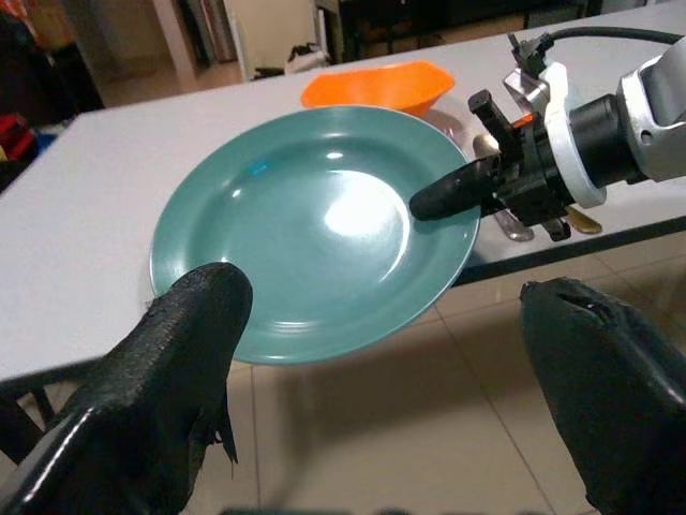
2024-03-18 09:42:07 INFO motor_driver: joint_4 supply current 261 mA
Measure how much further back the spot at (611, 157) is relative to the spot at (573, 395). Answer in cm. A rough figure will do.
Answer:
Roughly 14 cm.
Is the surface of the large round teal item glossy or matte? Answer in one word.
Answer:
Glossy
Tell me which of the spot at (210, 205) and the spot at (607, 417) sits nearer to the lens.
Answer:
The spot at (607, 417).
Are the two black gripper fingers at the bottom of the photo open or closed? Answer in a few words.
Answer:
They are open.
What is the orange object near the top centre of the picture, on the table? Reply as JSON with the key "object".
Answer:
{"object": "bowl"}
Is the plate at (312, 232) less than 20 cm from the camera?
Answer:
No.
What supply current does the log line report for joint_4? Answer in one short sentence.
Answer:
The log reports a supply current of 261 mA for joint_4.
Give an estimate of the distance between the spot at (614, 168) and the plate at (312, 232). Answer in cm. A rough figure will do.
Answer:
Roughly 19 cm.
